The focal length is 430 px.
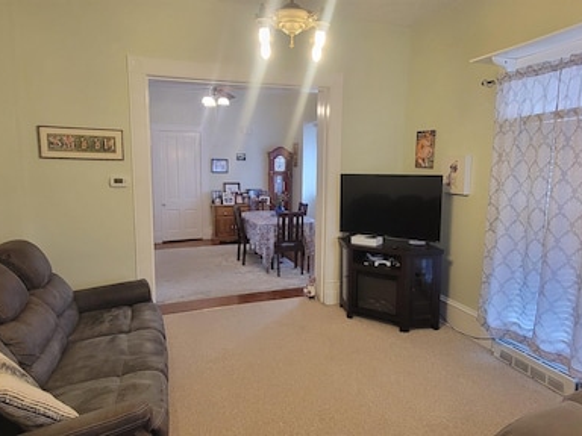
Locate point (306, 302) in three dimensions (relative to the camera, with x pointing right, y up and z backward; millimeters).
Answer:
(177, -879, -4529)

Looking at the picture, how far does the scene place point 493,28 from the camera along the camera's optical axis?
10.8 feet

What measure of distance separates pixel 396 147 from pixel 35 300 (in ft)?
11.2

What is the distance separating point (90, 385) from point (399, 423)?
1.62m

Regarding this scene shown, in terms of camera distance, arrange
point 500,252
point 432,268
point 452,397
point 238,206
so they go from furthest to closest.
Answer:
point 238,206, point 432,268, point 500,252, point 452,397

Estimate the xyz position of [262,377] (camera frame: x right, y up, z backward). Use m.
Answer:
(-0.18, -1.08, -2.95)

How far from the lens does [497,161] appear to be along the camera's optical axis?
3129mm

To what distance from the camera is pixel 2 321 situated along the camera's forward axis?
2166 mm

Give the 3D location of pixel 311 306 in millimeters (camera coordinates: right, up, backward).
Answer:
(217, -898, -4386)

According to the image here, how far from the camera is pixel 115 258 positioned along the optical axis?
12.7ft

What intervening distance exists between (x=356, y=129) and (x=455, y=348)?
2.24 meters

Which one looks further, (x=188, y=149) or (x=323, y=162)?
(x=188, y=149)

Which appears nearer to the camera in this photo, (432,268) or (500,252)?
(500,252)

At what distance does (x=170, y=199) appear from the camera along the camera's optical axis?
807cm

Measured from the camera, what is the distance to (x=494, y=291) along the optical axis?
10.5 feet

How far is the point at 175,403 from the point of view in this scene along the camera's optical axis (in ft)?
8.70

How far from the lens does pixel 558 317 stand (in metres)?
2.72

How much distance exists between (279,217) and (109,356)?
353 cm

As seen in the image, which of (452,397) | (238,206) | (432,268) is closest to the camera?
(452,397)

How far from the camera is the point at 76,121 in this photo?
360cm

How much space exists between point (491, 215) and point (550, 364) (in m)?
1.10

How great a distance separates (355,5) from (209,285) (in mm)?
3401
